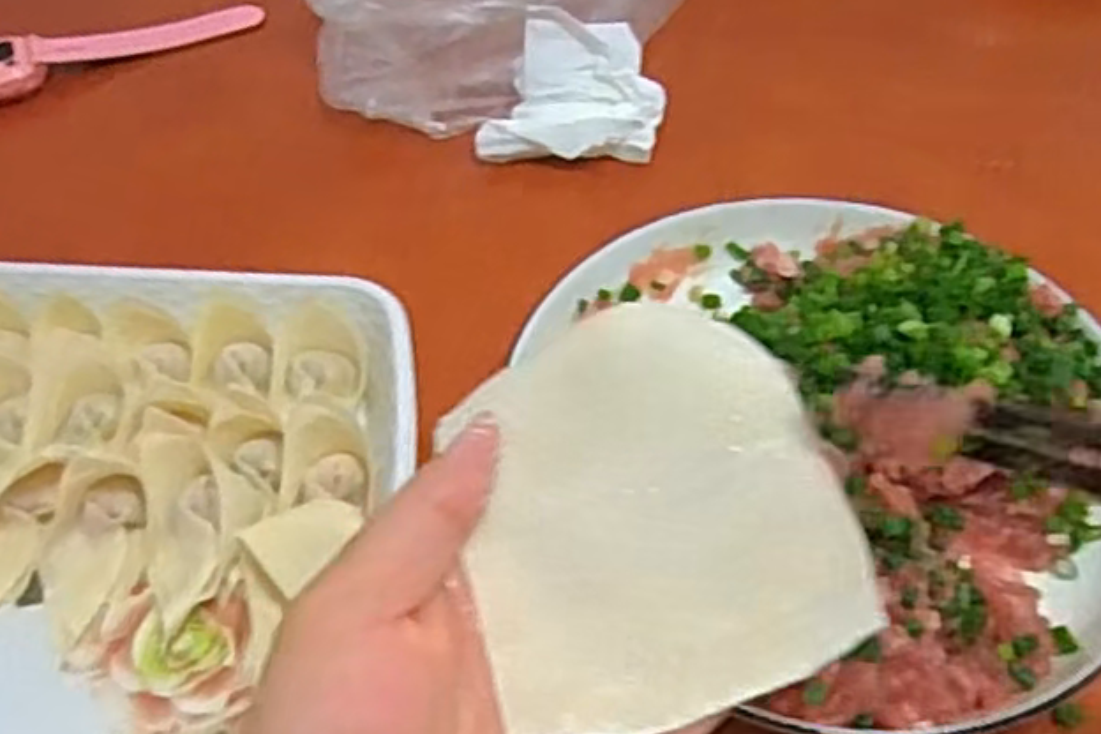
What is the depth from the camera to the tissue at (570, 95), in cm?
50.4
